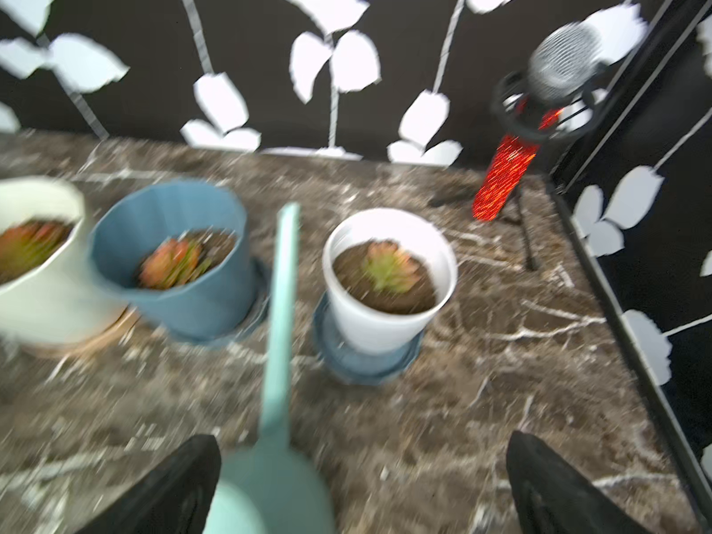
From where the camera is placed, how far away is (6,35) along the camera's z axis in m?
0.464

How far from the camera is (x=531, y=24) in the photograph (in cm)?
44.0

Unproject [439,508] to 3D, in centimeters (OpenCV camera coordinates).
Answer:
(8.2, 22.0, 28.5)

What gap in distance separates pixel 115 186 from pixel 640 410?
2.597ft

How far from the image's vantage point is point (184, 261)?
303mm

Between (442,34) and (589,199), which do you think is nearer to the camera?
(442,34)

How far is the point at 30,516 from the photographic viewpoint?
26.1 centimetres

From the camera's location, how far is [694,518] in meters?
0.294

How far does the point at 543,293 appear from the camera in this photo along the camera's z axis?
435mm

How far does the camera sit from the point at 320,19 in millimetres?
442

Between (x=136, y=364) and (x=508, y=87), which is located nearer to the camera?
(x=508, y=87)

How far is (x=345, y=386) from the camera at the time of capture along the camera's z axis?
34.1 centimetres

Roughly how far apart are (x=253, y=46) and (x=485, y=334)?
1.717 ft

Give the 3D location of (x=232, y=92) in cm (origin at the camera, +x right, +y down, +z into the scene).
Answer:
(-21.1, -27.8, 52.2)

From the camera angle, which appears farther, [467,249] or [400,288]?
[467,249]

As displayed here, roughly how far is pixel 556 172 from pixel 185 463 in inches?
29.36

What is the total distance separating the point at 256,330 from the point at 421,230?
22.9cm
